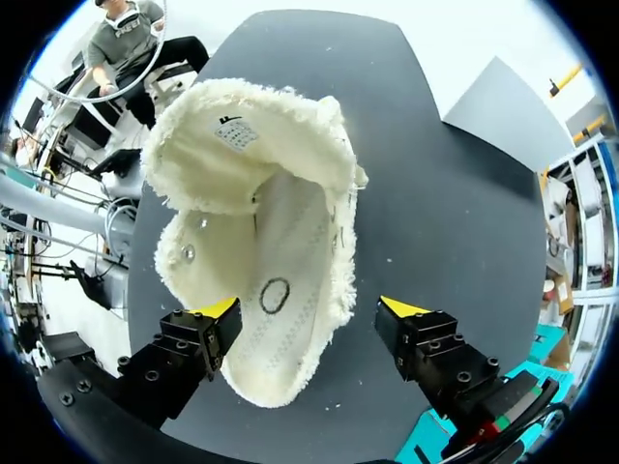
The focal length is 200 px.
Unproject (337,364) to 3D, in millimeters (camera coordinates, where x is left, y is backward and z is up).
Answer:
(-24, -163, -129)

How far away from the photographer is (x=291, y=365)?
14.9 centimetres

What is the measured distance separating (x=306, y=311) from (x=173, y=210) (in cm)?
16.9

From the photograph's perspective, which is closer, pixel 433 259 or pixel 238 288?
pixel 238 288

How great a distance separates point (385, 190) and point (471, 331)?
0.205 m

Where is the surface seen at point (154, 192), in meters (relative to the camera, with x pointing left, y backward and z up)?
(0.185, -0.185, 0.043)

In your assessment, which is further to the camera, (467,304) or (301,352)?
(467,304)

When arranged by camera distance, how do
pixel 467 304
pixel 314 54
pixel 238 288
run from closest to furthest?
pixel 238 288 → pixel 467 304 → pixel 314 54

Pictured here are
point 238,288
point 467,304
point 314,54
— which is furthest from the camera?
point 314,54

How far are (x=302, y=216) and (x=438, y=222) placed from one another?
0.145 m

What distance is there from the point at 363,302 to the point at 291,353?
7.9 cm

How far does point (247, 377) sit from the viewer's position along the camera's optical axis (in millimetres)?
131

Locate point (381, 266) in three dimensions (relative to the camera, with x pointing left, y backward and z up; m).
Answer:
(-0.065, -0.181, -0.034)

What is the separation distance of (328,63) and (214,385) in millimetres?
436

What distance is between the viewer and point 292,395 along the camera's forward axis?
116 mm

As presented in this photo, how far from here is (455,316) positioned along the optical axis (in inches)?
6.82

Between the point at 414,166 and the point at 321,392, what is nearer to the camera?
the point at 321,392

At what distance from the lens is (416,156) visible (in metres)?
0.202

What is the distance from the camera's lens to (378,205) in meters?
0.190

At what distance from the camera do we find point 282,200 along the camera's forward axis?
182 millimetres

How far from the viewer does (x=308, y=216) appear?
17.9 centimetres

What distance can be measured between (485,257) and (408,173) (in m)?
0.147

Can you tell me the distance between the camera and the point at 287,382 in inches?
5.29
